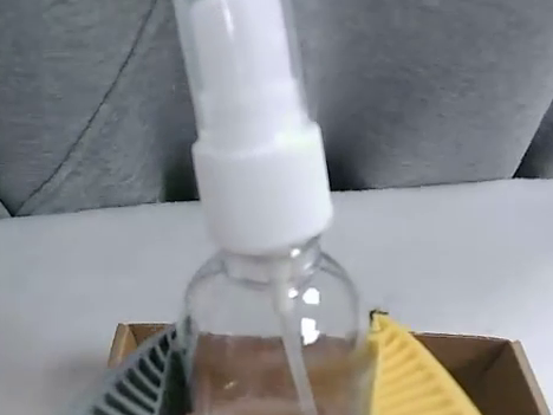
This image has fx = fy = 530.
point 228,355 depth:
0.10 m.
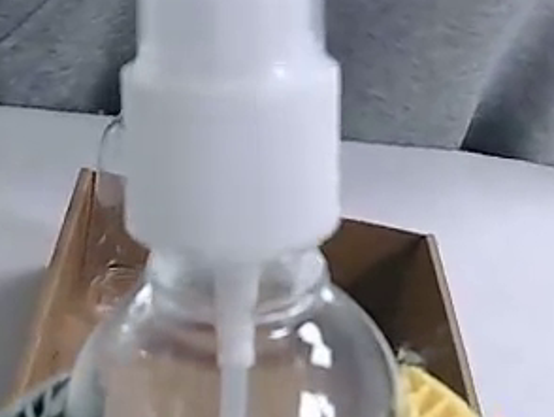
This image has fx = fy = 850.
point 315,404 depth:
0.10 m.
